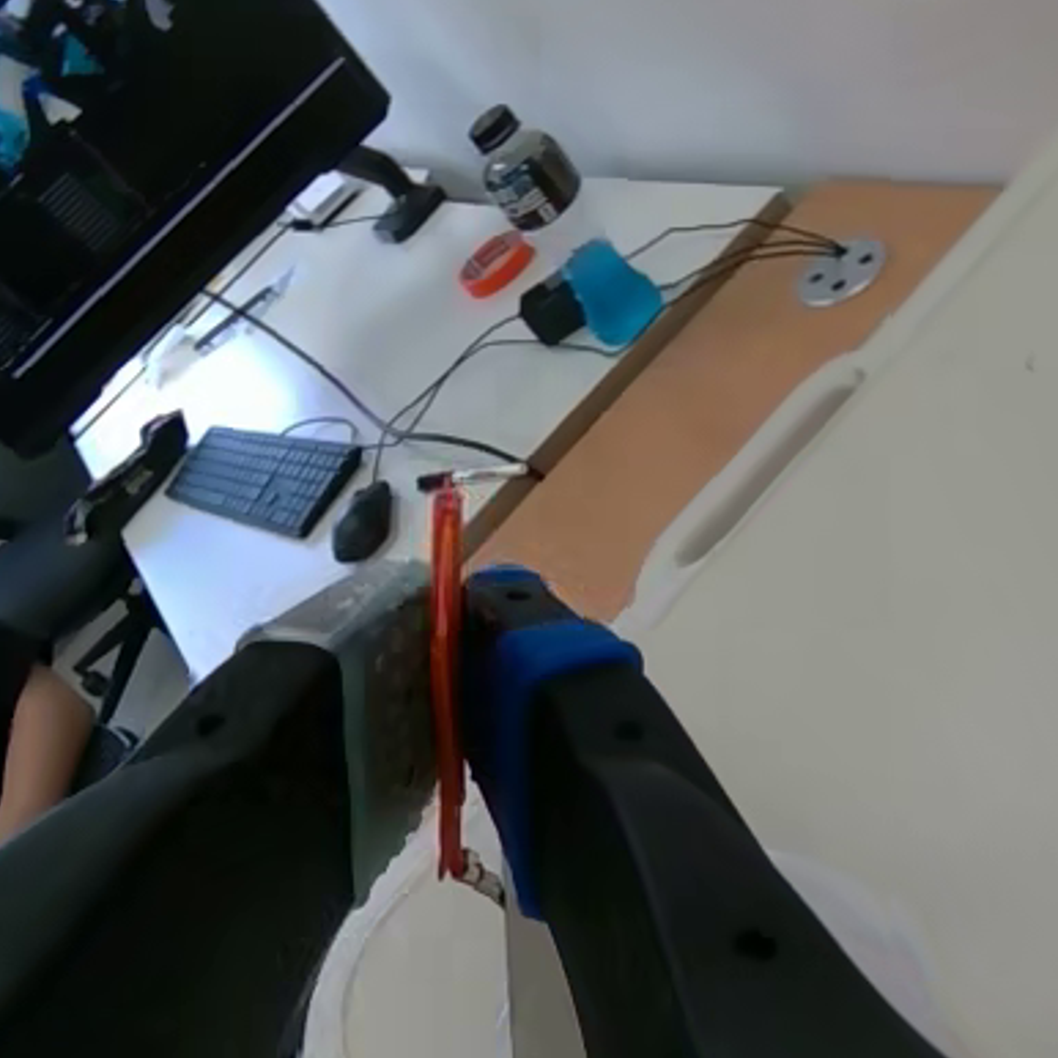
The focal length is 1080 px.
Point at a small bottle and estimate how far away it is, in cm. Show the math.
Location: (530, 174)
Edges: (485, 116), (643, 330)
Apparent size = √((643 − 485)² + (330 − 116)²) = 266 px
True size ≈ 22.3 cm
Depth = focal length × true size ÷ apparent size = 1080 × 22.3 ÷ 266 = 90.5 cm
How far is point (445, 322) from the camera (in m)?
1.215
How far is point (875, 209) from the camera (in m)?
0.872
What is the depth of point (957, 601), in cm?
33.1
